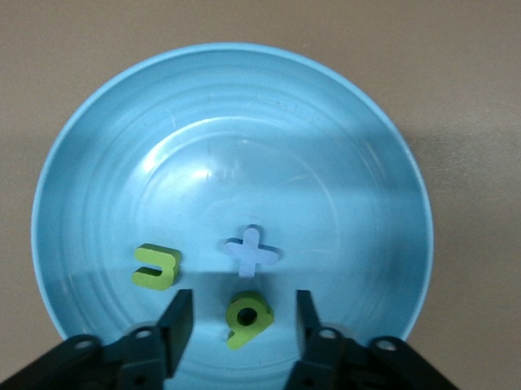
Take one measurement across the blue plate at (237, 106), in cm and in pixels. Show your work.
Actual size ~ 19.4 cm
Edge pixels: (32, 216), (431, 216)
Apparent size = 431 - 32 = 399 px
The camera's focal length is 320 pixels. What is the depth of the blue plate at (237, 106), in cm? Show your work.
Distance from the camera = focal length * actual size / apparent size = 320 * 19.4 / 399 = 15.6 cm
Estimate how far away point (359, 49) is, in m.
0.166
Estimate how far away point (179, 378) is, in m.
0.180
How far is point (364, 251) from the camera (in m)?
0.173
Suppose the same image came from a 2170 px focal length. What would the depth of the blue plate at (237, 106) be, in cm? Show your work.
Distance from the camera = focal length * actual size / apparent size = 2170 * 19.4 / 399 = 105.5 cm
